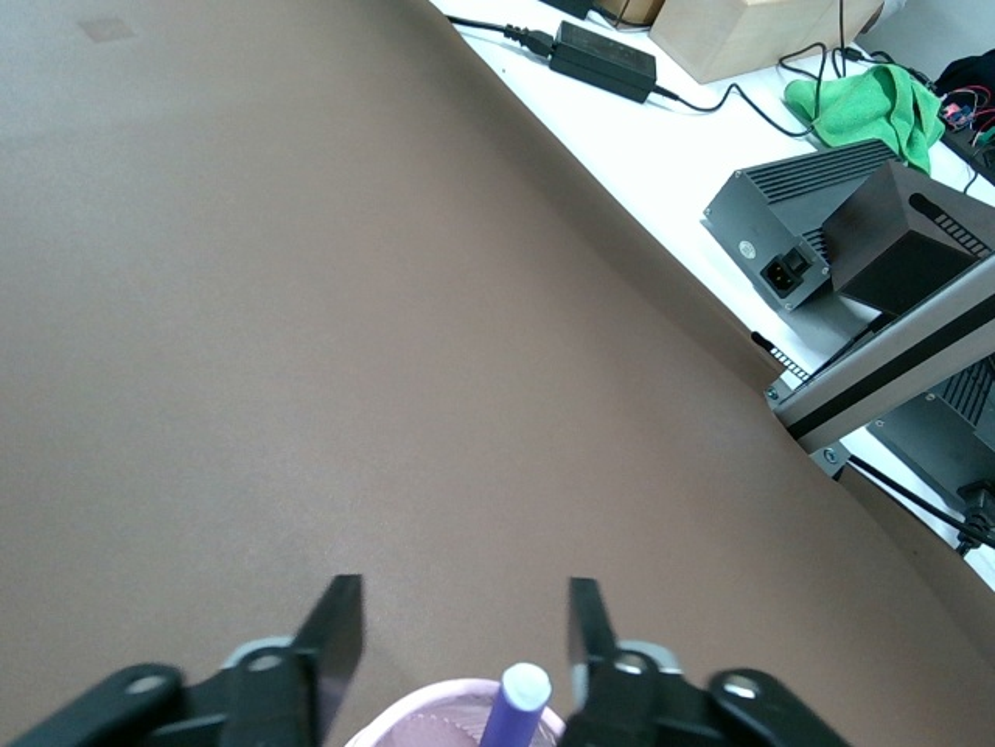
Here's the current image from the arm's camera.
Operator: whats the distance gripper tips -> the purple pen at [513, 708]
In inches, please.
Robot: 1.1
